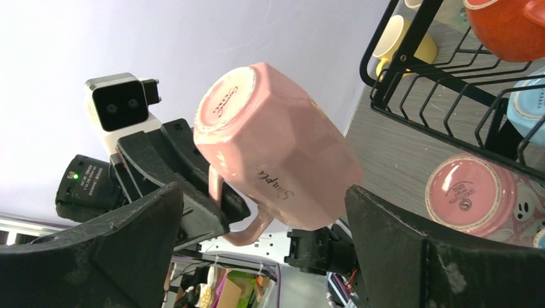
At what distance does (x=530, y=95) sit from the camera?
0.798ft

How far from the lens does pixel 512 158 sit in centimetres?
33.3

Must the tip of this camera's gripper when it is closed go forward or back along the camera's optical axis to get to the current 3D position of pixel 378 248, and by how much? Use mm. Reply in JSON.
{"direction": "back", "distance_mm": 42}

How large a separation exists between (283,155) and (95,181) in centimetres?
21.9

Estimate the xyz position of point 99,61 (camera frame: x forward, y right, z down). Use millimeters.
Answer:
(645, -396, -224)

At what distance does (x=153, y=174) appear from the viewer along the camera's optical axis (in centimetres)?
20.4

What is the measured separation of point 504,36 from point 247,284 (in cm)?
90.3

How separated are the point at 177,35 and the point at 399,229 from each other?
2.325 ft

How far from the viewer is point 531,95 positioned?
9.56 inches

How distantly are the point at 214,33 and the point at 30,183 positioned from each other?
0.593m

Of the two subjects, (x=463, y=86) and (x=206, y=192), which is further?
(x=463, y=86)

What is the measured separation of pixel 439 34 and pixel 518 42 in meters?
0.435

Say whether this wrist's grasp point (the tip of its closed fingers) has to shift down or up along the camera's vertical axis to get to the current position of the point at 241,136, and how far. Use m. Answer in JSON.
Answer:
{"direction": "up", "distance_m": 0.029}

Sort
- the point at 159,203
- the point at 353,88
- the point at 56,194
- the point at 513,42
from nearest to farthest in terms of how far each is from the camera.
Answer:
the point at 159,203 → the point at 513,42 → the point at 56,194 → the point at 353,88

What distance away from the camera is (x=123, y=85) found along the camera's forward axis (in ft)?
0.776

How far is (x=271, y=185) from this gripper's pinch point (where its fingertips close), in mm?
19

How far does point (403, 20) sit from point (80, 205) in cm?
56.3

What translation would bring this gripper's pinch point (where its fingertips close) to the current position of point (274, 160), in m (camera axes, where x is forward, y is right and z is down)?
(0.007, 0.006, -0.017)

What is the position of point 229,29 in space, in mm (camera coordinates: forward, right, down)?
(690, -98, -318)

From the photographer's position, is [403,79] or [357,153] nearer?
[403,79]

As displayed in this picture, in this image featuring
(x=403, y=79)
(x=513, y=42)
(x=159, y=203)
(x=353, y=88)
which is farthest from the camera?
(x=353, y=88)

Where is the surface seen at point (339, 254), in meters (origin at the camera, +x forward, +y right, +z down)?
(0.534, 0.136, 0.187)

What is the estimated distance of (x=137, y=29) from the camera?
64.3 cm

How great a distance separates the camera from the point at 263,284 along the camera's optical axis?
903 mm

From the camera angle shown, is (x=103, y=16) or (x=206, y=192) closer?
(x=206, y=192)

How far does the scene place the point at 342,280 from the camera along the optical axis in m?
0.587

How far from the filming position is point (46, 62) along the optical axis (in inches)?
24.43
